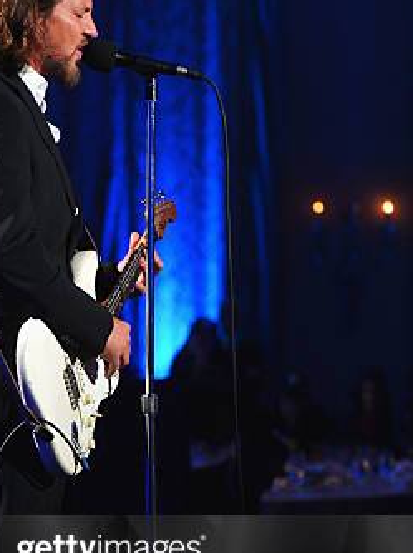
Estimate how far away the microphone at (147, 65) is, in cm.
535.9
